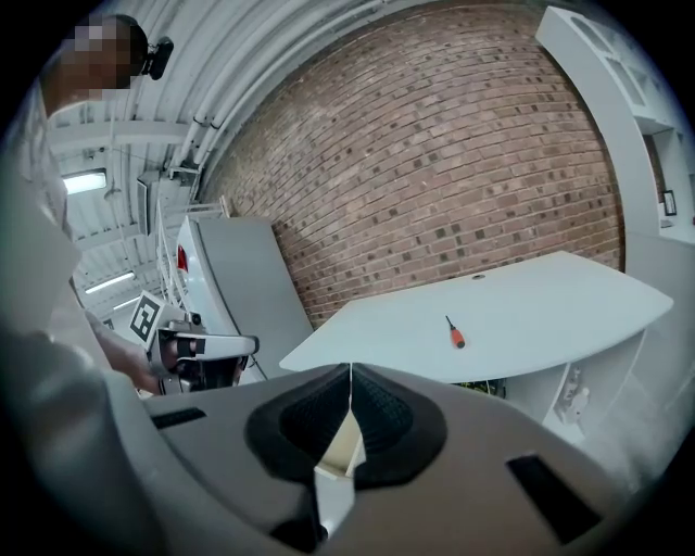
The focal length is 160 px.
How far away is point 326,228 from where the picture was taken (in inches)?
38.54

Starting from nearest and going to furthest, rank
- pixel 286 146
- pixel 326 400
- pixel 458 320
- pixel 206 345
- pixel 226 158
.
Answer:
pixel 326 400
pixel 206 345
pixel 458 320
pixel 286 146
pixel 226 158

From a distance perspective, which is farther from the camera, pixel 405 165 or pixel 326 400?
pixel 405 165

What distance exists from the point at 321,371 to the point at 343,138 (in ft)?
3.60

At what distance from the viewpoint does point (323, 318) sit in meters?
1.23

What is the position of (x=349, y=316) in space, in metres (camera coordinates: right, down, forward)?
(0.000, 0.166, 0.818)

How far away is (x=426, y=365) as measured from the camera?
33.1 centimetres

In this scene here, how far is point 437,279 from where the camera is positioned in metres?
0.80

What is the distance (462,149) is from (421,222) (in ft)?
1.35

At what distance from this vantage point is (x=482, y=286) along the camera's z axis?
21.68 inches

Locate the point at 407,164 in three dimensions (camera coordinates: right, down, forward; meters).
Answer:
(0.288, -0.587, 0.675)

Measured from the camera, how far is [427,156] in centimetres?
62.5

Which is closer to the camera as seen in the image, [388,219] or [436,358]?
[436,358]

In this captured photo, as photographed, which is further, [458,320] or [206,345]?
[458,320]

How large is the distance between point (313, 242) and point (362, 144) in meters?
0.66

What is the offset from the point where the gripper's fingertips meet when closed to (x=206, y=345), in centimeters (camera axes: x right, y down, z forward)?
(-15.9, 2.0, 4.3)

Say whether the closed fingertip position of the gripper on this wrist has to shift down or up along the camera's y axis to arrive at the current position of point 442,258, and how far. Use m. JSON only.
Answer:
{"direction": "up", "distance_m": 0.178}

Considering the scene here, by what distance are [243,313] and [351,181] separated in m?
0.94

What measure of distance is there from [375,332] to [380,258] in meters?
0.46

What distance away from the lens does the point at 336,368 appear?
96 mm

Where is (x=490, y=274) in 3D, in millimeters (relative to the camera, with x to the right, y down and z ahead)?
(645, -44, 612)

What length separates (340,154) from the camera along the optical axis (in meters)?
0.79

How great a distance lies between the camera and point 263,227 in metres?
1.02

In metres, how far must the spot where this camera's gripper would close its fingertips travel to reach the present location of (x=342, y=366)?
0.007

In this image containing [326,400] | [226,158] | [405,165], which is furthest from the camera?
[226,158]

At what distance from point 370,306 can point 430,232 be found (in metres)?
0.48

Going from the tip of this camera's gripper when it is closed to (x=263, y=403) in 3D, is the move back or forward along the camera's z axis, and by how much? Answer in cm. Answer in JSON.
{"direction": "back", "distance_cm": 5.6}
